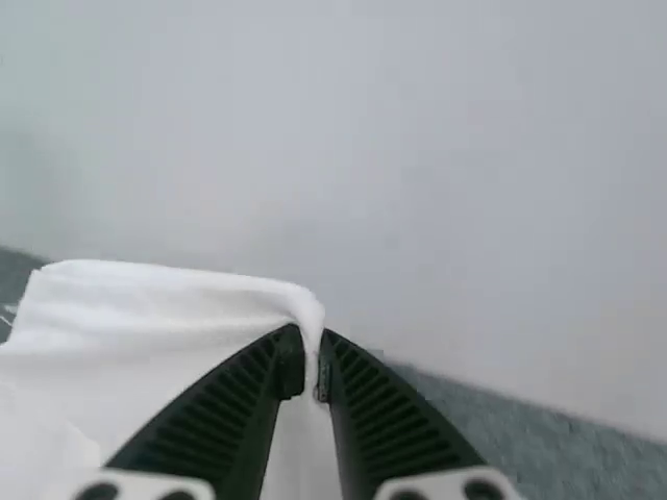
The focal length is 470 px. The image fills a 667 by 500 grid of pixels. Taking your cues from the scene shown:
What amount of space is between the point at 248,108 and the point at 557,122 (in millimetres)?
177

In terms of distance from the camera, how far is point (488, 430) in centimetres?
39.4

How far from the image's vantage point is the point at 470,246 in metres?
0.341

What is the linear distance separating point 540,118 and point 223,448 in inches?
9.77

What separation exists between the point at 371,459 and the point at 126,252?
354mm

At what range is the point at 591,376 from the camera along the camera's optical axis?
16.89 inches

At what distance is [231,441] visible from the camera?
85mm

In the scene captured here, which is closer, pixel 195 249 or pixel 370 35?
pixel 370 35

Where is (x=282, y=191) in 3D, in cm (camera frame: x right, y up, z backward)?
(-4.1, 4.1, -32.3)

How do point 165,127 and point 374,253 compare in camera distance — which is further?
point 374,253

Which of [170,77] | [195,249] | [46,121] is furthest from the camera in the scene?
[195,249]

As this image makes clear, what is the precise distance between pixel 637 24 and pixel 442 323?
0.256 m

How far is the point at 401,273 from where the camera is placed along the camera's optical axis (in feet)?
1.208

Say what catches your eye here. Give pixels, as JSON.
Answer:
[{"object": "white shirt", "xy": [157, 311]}]

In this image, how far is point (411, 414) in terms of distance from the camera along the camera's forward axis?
0.095m

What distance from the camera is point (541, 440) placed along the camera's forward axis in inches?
15.93

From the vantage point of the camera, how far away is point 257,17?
0.242 m

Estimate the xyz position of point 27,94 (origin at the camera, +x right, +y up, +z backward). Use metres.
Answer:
(-0.195, 0.097, -0.290)
